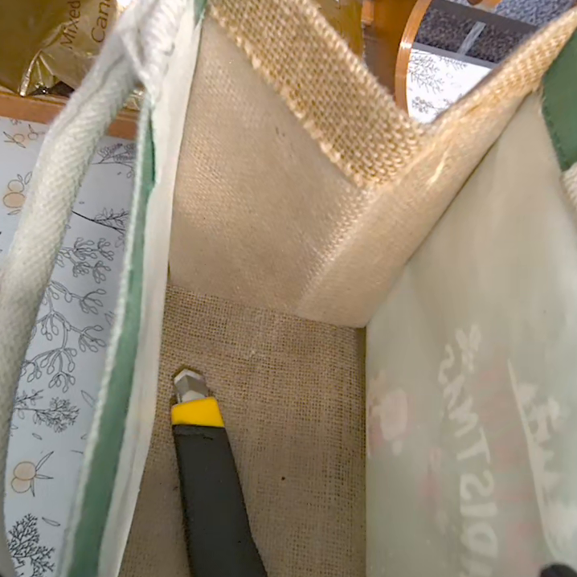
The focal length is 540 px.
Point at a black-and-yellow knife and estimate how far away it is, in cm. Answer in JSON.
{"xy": [224, 542], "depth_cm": 28.2}
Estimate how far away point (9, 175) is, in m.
0.36
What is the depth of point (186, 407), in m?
0.31
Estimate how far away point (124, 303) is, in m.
0.11
